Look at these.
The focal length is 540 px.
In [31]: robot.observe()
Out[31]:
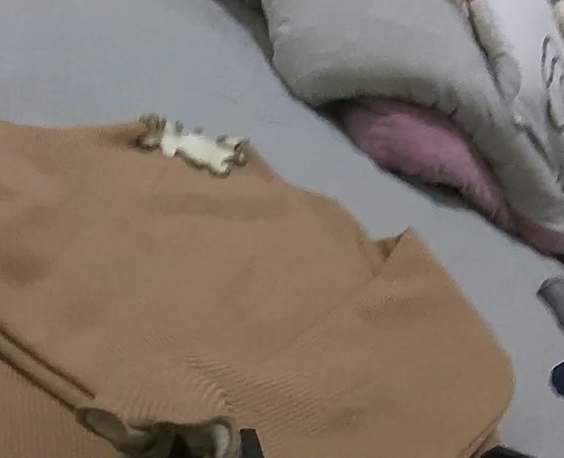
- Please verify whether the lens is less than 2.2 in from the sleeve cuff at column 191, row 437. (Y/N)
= N
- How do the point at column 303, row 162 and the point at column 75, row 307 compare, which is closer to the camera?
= point at column 75, row 307
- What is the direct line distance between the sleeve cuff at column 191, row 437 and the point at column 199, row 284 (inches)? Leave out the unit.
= 6.7
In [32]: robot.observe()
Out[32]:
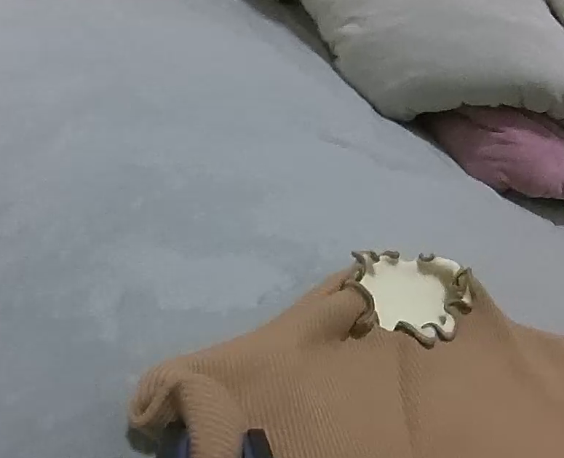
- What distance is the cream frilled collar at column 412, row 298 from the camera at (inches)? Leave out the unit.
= 10.4
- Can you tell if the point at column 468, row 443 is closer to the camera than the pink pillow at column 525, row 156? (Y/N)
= Y
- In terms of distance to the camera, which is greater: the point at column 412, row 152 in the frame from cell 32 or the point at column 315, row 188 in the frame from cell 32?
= point at column 412, row 152 in the frame from cell 32
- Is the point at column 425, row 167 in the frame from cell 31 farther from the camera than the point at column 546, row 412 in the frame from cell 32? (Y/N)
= Y
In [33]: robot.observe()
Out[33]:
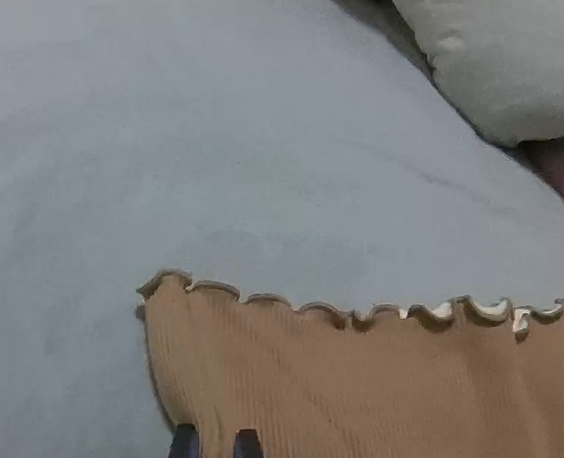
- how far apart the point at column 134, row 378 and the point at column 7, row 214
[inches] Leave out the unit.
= 3.8
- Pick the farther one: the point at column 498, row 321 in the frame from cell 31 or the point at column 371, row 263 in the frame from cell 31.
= point at column 498, row 321 in the frame from cell 31
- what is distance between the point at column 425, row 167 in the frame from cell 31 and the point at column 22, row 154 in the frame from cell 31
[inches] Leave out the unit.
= 18.4
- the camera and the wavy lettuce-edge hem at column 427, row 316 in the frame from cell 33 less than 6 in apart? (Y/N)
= N
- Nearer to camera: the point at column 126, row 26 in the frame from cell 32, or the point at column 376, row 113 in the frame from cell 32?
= point at column 126, row 26 in the frame from cell 32
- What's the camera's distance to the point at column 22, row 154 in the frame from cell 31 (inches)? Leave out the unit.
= 10.9
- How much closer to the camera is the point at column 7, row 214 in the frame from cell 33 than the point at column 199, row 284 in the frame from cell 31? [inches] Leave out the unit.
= 2.7
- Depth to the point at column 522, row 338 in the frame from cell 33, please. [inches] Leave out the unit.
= 9.5
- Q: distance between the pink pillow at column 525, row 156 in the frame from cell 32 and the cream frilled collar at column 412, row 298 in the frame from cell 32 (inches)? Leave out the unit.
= 12.6
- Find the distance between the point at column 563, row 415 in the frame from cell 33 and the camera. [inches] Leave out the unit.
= 8.3
